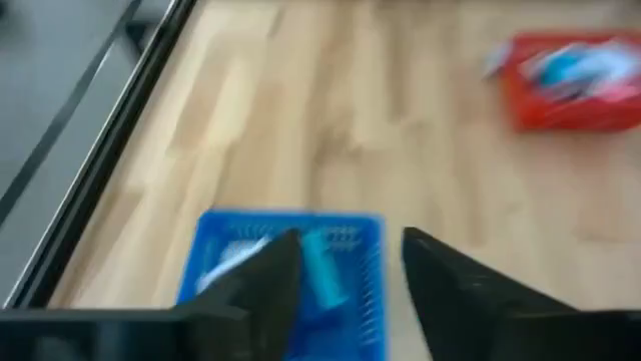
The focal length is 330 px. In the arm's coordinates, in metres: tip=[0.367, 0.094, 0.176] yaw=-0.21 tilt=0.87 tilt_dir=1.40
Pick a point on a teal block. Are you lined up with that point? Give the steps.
Teal block: at (323, 269)
Where the gripper would land, going straight down: (348, 317)
Error right in the picture ≈ -0.020 m
Error up in the picture ≈ 0.030 m
Picture right, in the arm's axes = (cos(yaw), sin(yaw)) = (cos(-0.21), sin(-0.21)) = (0.978, -0.208)
Picture up, in the arm's axes = (-sin(yaw), cos(yaw)) = (0.208, 0.978)
Move = error right · picture right + error up · picture up = -0.020 · (0.978, -0.208) + 0.030 · (0.208, 0.978) = (-0.013, 0.033) m
Goal = tip + move = (0.367, 0.094) + (-0.013, 0.033) = (0.354, 0.127) m
Distance to move = √((-0.013)² + 0.033²) = 0.035 m
Lined up (within 0.02 m)? 0.035 ≥ 0.02, so no
